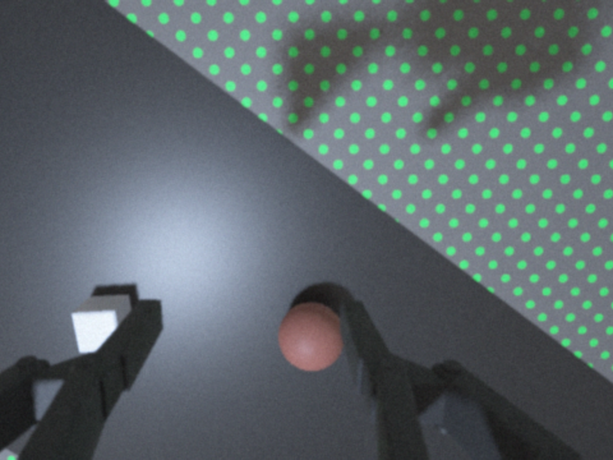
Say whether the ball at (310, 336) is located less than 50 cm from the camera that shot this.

yes

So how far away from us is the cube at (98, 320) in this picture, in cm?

27.0 cm

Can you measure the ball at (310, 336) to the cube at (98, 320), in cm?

13.5 cm

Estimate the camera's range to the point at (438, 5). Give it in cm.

25.8 cm

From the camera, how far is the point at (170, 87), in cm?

26.2 cm

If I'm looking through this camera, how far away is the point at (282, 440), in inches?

13.0 in

